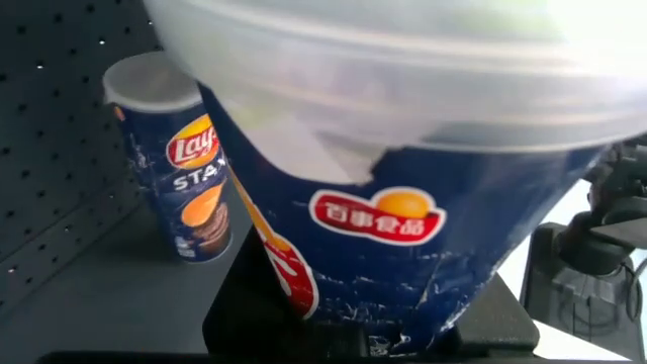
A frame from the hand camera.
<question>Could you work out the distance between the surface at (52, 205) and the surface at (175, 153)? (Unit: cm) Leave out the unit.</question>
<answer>14.6</answer>
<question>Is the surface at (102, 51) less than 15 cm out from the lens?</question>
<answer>nope</answer>
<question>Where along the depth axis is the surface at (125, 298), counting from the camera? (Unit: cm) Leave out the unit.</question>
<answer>31.6</answer>
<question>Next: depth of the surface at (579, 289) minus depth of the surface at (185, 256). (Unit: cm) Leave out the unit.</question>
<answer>16.4</answer>
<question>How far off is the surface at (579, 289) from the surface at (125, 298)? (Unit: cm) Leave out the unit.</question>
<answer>60.7</answer>
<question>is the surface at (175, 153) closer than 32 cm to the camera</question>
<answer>yep</answer>
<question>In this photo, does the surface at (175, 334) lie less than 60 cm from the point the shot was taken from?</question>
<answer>yep</answer>
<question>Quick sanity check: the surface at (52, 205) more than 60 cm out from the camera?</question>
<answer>nope</answer>
